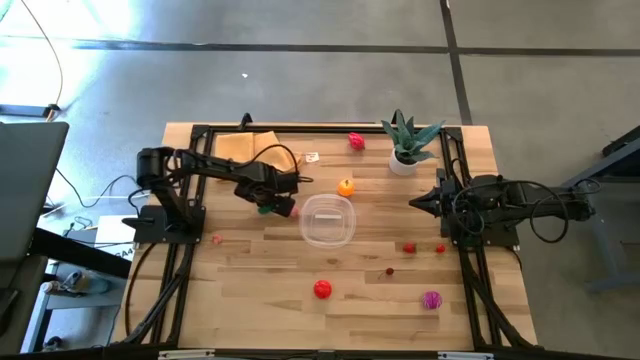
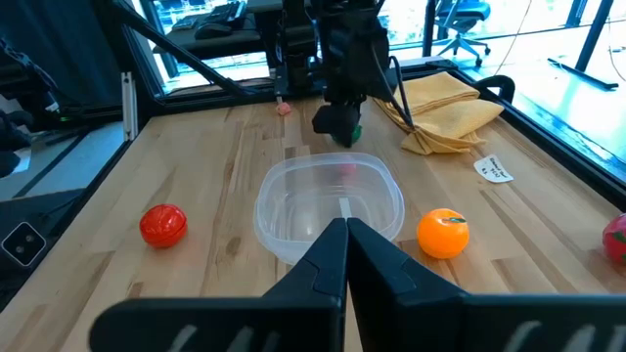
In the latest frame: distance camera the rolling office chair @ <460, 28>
approx. 351.3cm

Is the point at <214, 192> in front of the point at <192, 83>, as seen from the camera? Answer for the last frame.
yep

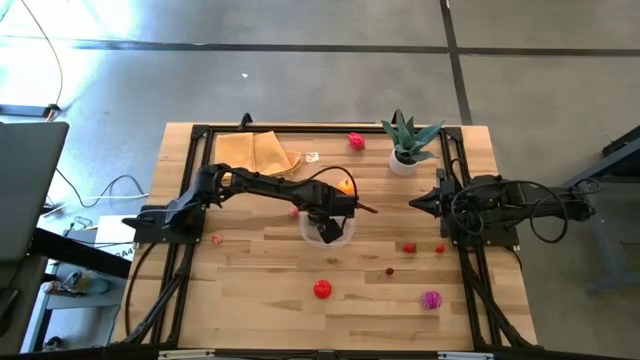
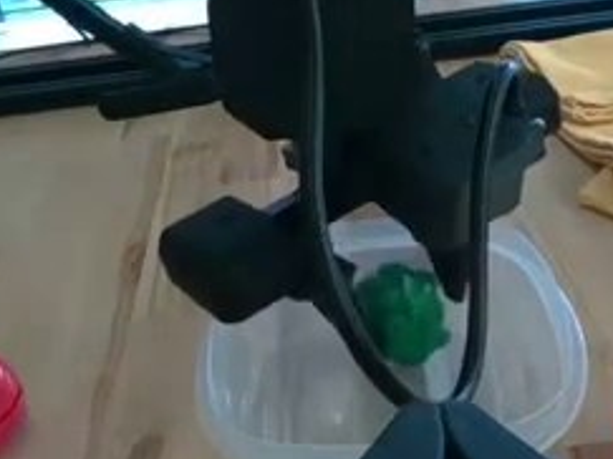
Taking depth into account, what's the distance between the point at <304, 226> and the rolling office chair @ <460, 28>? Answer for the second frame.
approx. 390.9cm

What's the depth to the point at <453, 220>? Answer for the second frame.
approx. 33.3cm

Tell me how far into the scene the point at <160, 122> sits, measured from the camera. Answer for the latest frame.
approx. 71.9cm

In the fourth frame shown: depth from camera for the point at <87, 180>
approx. 64.3cm

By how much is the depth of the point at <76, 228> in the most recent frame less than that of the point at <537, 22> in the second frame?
289.9cm

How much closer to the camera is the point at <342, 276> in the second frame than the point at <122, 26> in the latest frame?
69.4cm

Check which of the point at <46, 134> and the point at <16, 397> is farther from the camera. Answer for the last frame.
the point at <46, 134>

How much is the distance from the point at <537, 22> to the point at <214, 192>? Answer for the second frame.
approx. 435.5cm

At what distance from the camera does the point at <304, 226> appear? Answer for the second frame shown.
approx. 40.9cm

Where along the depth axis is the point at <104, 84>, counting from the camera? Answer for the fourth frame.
approx. 76.5cm

